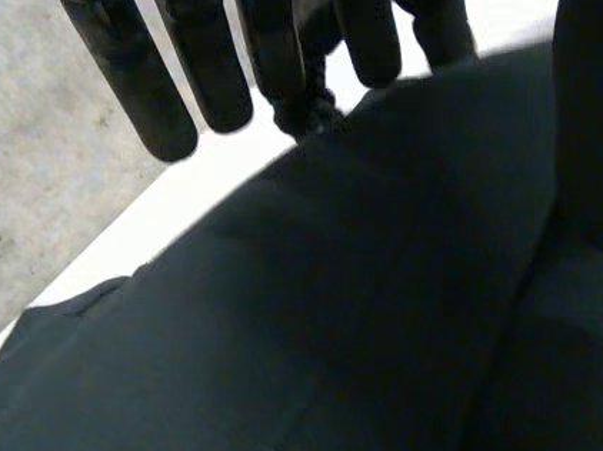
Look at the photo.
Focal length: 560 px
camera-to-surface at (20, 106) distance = 715 mm
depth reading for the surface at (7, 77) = 710 mm
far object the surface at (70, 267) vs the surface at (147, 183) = the surface at (147, 183)
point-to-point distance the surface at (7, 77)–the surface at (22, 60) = 30 mm
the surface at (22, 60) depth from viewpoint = 723 mm
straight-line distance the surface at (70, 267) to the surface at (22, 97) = 220 mm
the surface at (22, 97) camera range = 718 mm
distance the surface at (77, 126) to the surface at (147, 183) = 117 mm
